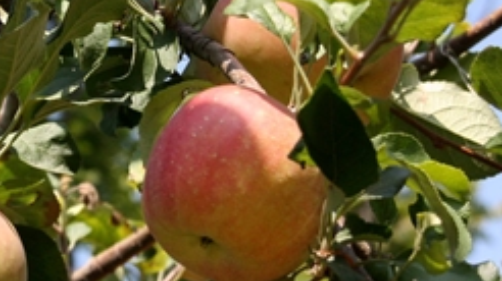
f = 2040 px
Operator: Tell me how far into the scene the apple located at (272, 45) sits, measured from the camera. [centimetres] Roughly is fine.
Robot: 81 centimetres
